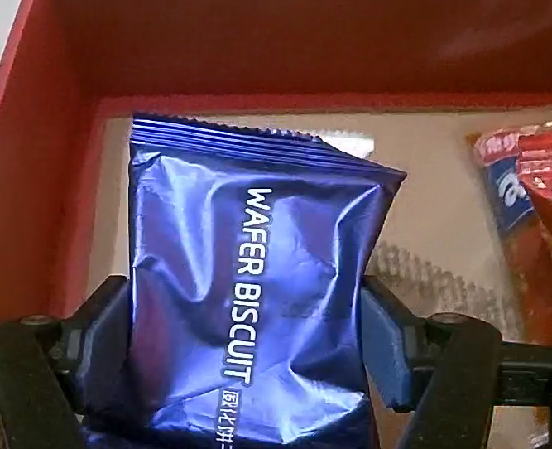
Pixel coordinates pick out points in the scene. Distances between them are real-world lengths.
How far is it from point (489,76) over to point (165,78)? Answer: 5.4 inches
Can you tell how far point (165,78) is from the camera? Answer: 9.6 inches
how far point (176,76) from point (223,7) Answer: 1.6 inches
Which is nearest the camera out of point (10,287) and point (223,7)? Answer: point (10,287)
